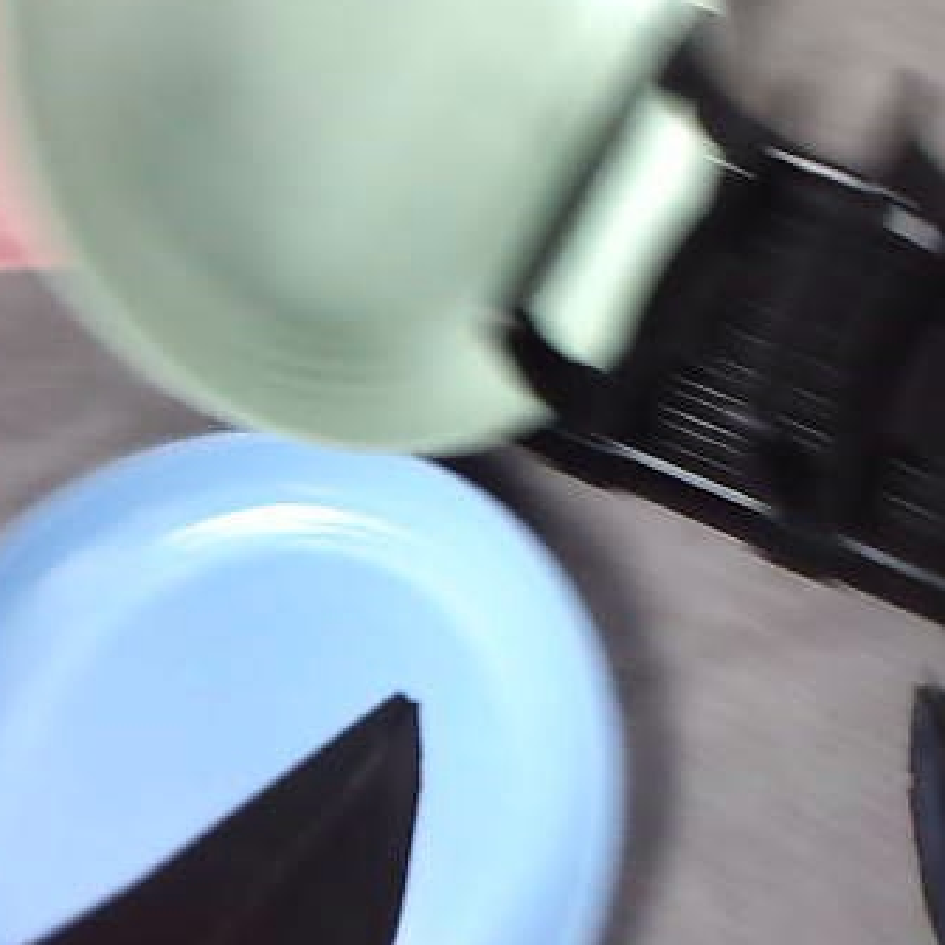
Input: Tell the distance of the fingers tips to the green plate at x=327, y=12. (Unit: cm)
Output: 25.7 centimeters
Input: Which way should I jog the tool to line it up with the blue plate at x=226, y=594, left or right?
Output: Left
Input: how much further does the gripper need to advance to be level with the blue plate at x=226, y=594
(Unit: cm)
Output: 21.6 centimeters
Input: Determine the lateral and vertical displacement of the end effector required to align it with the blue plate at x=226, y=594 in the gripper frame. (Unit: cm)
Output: 12.3 centimeters left; 10.3 centimeters down
